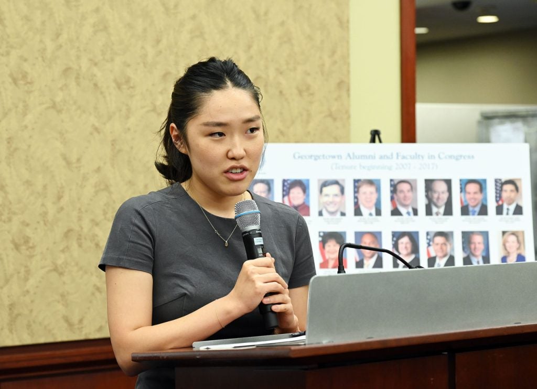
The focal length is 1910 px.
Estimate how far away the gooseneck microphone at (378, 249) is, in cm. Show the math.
Edges: (337, 272), (423, 267)
True span across the line of sight ~ 19.5 cm
Span in pixels = sqrt((423 - 337)**2 + (272 - 267)**2) = 86 px
Distance from the camera = focal length * true span / span in pixels = 1910 * 19.5 / 86 = 433.1 cm
